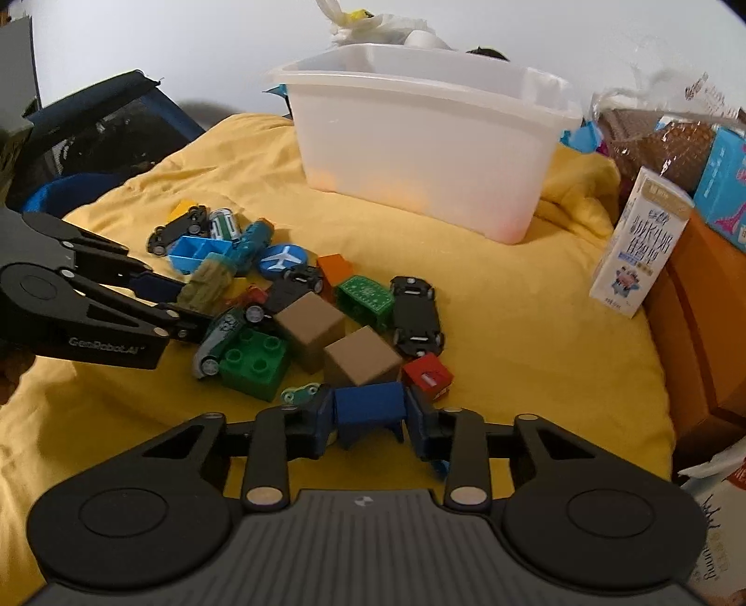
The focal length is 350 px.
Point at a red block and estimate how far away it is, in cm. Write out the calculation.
Pixel: (427, 375)
Edges: (414, 360), (443, 394)
Size in pixels = sqrt((443 - 414)**2 + (394 - 360)**2) = 45 px
True size ~ 2.4 cm
Depth = focal length * true size / size in pixels = 350 * 2.4 / 45 = 18.7 cm
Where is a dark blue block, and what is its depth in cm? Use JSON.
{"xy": [370, 405], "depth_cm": 12.9}
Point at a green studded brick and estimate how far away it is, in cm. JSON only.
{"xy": [254, 359], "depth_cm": 17.3}
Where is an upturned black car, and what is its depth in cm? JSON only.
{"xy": [414, 314], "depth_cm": 20.7}
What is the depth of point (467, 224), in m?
0.299
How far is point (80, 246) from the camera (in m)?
0.146
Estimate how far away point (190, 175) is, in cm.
36.1
